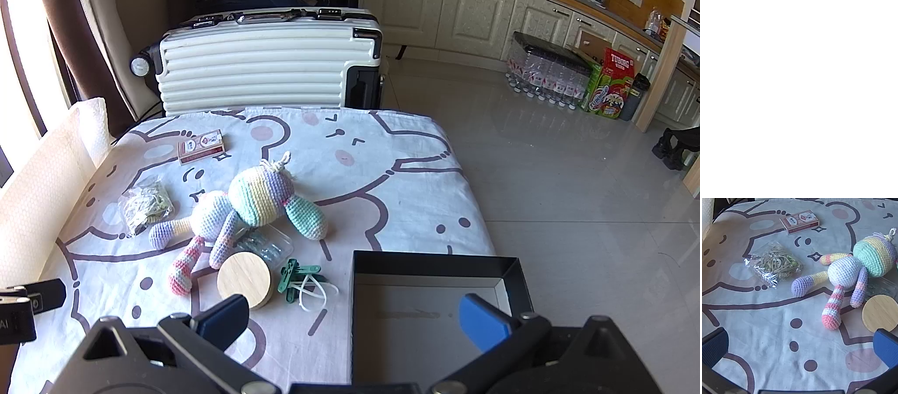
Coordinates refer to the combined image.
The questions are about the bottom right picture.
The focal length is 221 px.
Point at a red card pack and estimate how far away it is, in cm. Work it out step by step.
Position in the image: (800, 222)
Opposite edges: (783, 226), (816, 217)
Size in pixels = √((816 − 783)² + (226 − 217)²) = 34 px
Real size ≈ 9.0 cm
Distance = focal length × real size / size in pixels = 221 × 9.0 / 34 = 58.5 cm
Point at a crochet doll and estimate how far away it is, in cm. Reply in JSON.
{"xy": [856, 268], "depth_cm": 38.6}
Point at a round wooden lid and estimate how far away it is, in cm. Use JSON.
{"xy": [881, 314], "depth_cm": 35.5}
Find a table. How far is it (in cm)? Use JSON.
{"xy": [772, 329], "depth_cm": 37.5}
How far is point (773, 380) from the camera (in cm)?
31.8
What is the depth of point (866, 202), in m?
0.612
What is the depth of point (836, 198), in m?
0.622
